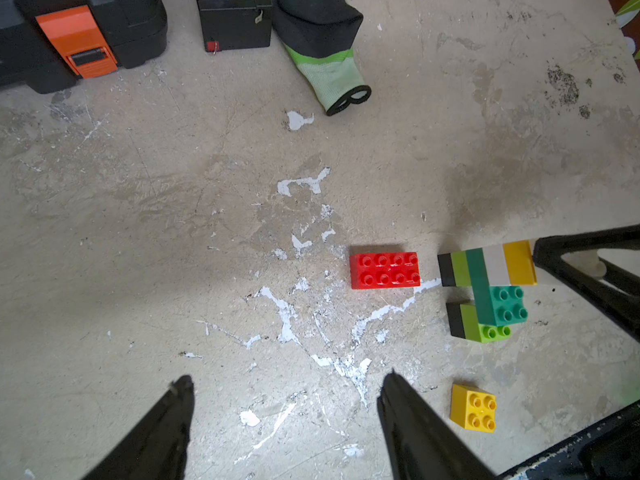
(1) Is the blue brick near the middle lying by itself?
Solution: The brick lying by itself near the middle is red, not blue.
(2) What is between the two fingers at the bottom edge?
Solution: nothing, just bare floor
(3) How far away from the viewer does the loose red lego brick located at (384,270) sit?
Solution: 27.0 cm or so.
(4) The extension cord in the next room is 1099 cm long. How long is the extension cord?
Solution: 1099 cm
(5) Tell me the distance from the viewpoint to the loose yellow brick located at (472,408).
Solution: It's about 27.3 cm away.
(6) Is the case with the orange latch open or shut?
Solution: shut
